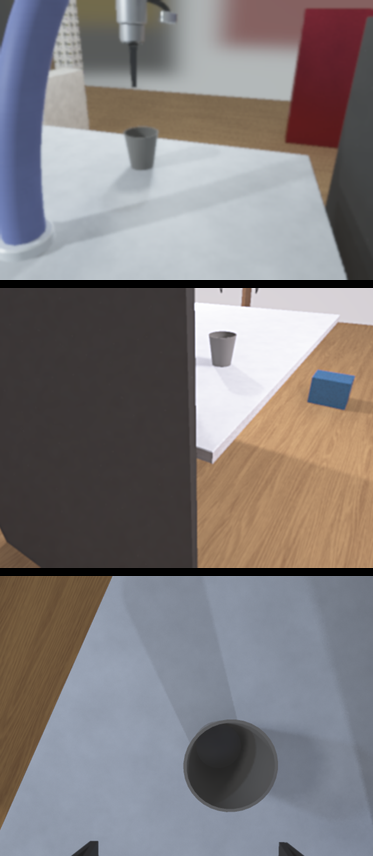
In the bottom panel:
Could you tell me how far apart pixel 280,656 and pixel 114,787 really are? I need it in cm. 25.9
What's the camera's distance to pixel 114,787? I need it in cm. 35.7
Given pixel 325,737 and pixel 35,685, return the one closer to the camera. pixel 325,737
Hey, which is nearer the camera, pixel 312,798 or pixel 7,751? pixel 312,798
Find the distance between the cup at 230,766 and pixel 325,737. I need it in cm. 12.4
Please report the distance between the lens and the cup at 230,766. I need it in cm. 34.8
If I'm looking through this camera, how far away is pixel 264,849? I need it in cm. 36.8
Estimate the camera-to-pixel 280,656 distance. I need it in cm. 34.3
